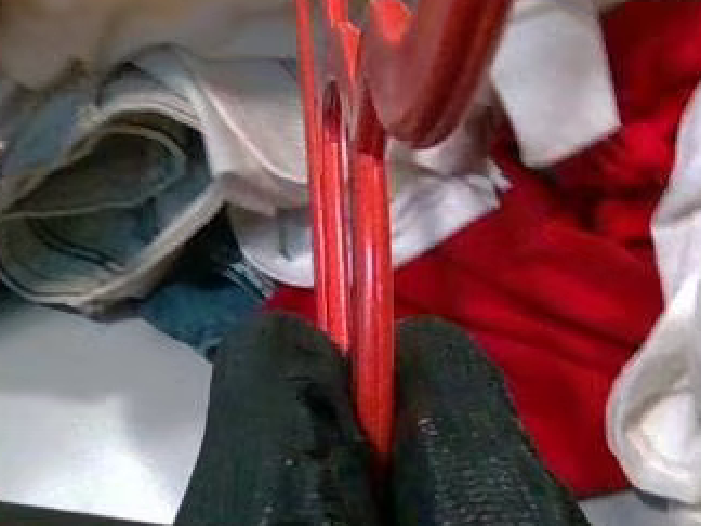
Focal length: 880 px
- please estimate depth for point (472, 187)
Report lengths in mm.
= 341
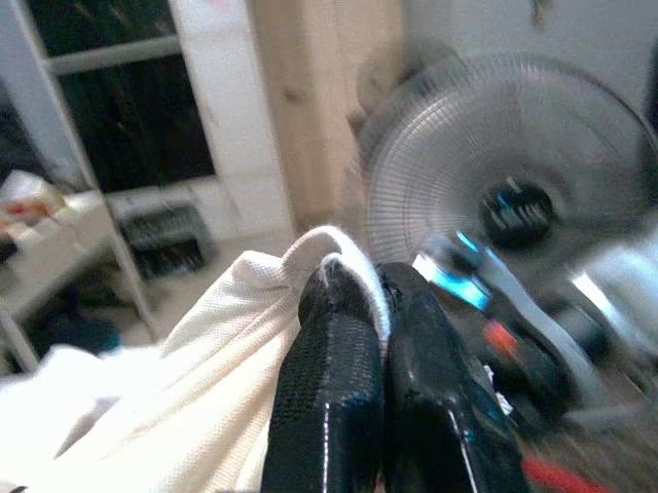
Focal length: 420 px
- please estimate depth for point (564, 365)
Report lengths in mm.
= 210
